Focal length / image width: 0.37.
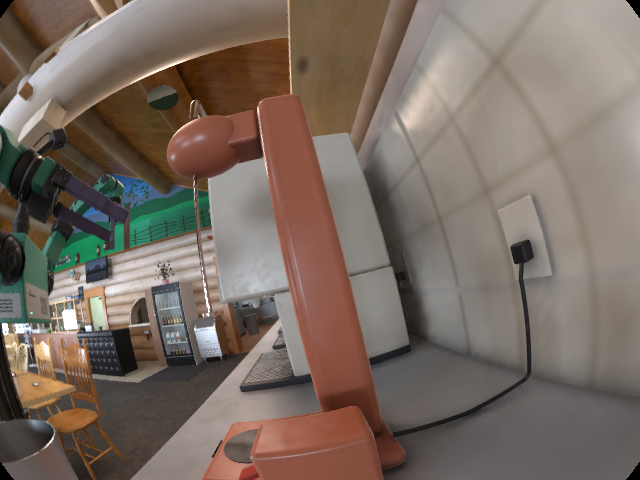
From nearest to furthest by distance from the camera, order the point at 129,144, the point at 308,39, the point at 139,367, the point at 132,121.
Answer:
1. the point at 308,39
2. the point at 132,121
3. the point at 129,144
4. the point at 139,367

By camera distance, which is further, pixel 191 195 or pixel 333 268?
pixel 191 195

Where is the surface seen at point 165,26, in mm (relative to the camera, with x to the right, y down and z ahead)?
(-734, -1014, 601)

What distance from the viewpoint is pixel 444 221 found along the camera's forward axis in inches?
17.06

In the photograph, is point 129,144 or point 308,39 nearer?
point 308,39

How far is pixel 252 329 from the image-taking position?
6951 mm

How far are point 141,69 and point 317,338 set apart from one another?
59.78 inches

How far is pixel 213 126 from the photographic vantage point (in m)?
0.28

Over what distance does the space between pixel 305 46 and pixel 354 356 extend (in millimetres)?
660

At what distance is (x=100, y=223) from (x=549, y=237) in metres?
8.51

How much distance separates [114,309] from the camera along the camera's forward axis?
14.634 feet

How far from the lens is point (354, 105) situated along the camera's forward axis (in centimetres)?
72.9

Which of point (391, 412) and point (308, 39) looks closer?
point (391, 412)

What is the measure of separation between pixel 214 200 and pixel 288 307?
1.136ft

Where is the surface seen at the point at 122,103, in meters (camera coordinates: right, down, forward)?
(-2.904, -2.007, 2.151)

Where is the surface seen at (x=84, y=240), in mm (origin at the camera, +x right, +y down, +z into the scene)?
(-7532, 16, 4794)

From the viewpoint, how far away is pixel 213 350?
13.273ft

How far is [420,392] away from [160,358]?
551.9cm

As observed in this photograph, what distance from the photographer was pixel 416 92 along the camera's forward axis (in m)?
0.39

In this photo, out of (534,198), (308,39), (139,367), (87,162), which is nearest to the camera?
(534,198)

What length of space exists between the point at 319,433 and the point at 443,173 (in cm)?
45.1

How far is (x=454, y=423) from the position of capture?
8.19 inches

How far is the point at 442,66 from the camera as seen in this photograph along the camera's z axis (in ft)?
0.95
